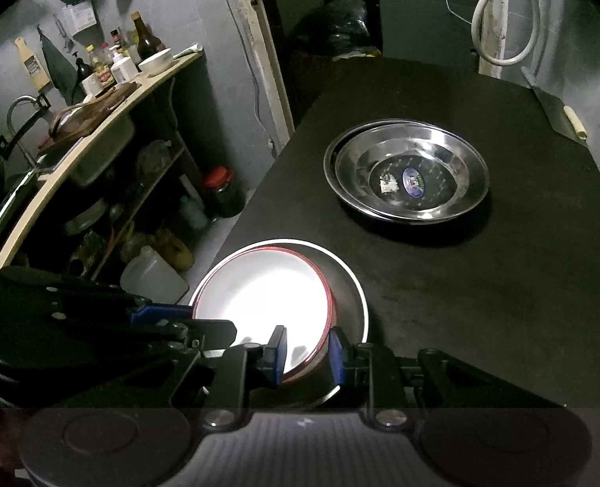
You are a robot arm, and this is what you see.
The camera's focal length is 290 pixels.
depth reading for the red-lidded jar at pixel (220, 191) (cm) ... 127.9
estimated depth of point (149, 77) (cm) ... 82.2
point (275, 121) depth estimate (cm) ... 109.4
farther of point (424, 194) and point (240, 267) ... point (424, 194)
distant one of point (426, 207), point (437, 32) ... point (437, 32)
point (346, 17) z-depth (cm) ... 136.2
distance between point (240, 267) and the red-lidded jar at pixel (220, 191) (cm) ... 116.9
